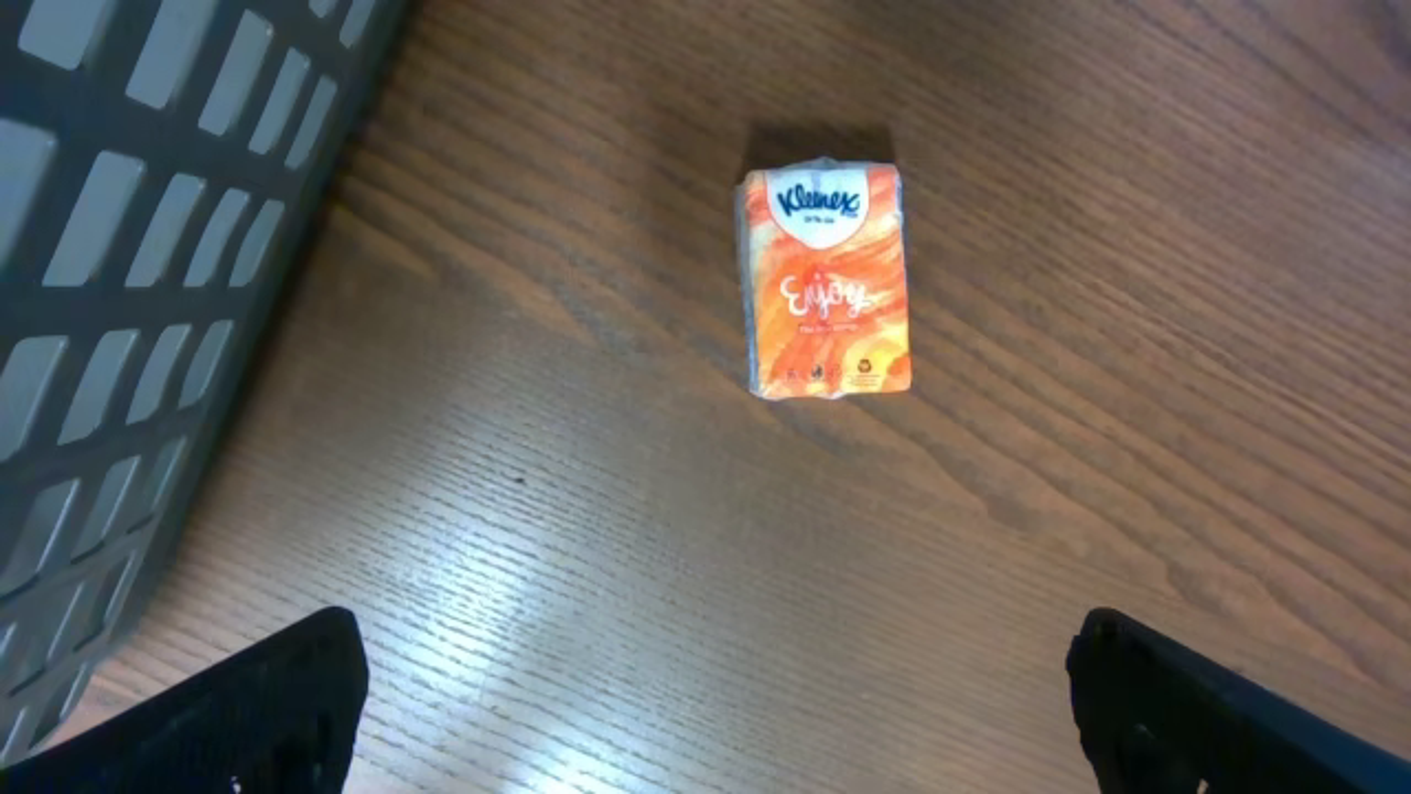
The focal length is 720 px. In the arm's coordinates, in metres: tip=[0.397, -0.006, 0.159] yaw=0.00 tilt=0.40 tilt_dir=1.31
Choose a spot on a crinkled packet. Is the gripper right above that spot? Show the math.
Crinkled packet: at (816, 208)
Where the gripper would land: (659, 460)
Offset right in the image ~ 0.049 m
Offset up in the image ~ 0.086 m
Image right, in the arm's axes = (cos(yaw), sin(yaw)) = (cos(0.00), sin(0.00)) = (1.000, 0.000)
Image up, in the arm's axes = (-sin(yaw), cos(yaw)) = (0.000, 1.000)
Move = offset right * image right + offset up * image up = 0.049 * (1.000, 0.000) + 0.086 * (0.000, 1.000) = (0.049, 0.086) m
New position = tip + move = (0.397, -0.006) + (0.049, 0.086) = (0.446, 0.080) m
Length of the move = sqrt(0.049**2 + 0.086**2) = 0.099 m
Lined up (within 0.02 m)? 0.099 >= 0.02, so no
